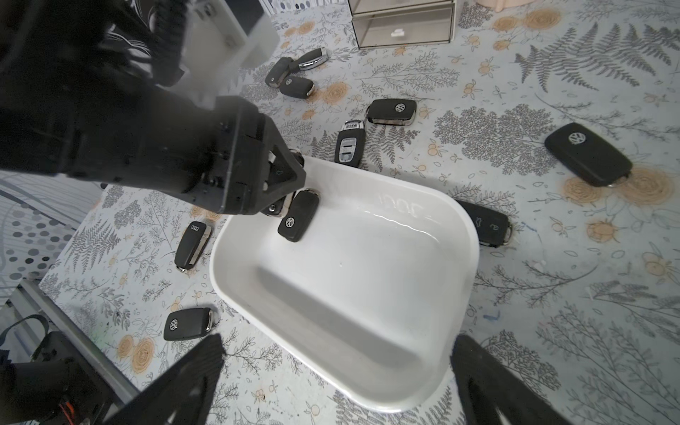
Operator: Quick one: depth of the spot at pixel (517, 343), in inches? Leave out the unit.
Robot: 7.8
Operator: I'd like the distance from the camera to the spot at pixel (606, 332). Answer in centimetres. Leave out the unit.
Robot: 18.4
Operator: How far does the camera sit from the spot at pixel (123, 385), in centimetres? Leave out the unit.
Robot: 31.0
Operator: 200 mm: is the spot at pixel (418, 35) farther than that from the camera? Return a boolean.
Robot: True
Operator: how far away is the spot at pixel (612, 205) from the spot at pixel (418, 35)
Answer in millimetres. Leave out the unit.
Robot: 311
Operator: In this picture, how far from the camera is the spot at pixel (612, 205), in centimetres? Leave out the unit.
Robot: 21.4
